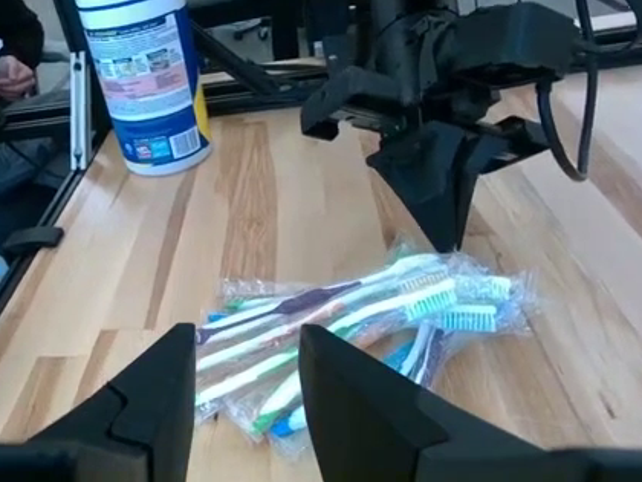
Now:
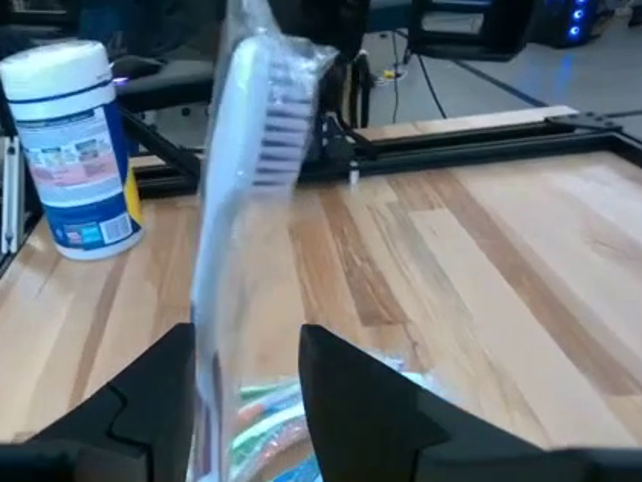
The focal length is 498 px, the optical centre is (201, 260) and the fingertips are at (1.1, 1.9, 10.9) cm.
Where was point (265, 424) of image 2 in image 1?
[350, 319]
